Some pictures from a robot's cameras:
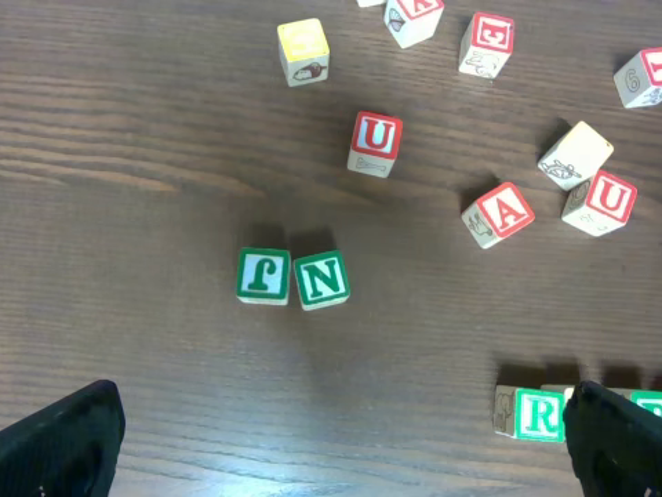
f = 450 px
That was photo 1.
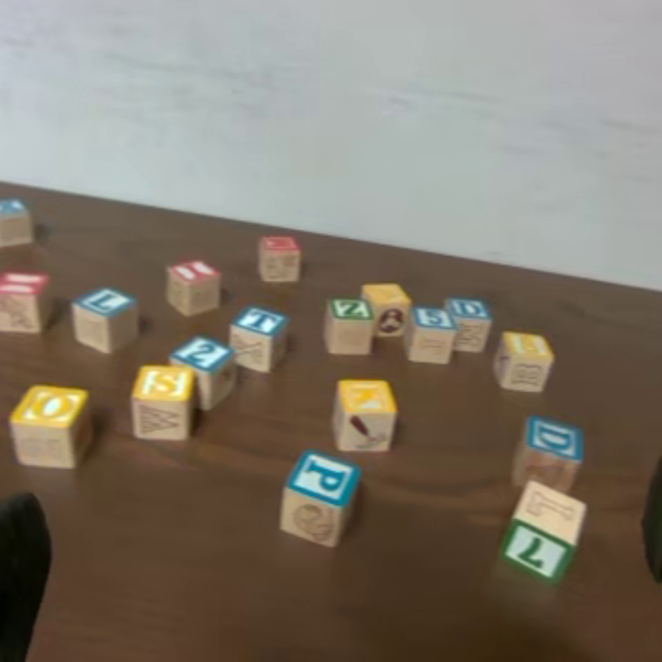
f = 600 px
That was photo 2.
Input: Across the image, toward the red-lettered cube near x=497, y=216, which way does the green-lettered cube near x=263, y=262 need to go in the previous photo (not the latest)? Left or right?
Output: right
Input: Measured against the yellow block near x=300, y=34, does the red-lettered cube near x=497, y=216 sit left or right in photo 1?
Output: right
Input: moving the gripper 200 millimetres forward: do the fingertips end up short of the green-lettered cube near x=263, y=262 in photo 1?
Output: no
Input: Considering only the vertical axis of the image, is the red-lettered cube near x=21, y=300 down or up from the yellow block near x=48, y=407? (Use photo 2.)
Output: up
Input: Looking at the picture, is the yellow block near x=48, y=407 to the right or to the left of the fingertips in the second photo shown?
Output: left
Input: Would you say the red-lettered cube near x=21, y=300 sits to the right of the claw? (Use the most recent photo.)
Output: no
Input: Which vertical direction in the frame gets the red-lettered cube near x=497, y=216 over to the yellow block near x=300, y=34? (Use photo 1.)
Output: up
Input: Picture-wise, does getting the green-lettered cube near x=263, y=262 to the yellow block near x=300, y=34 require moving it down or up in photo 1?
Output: up
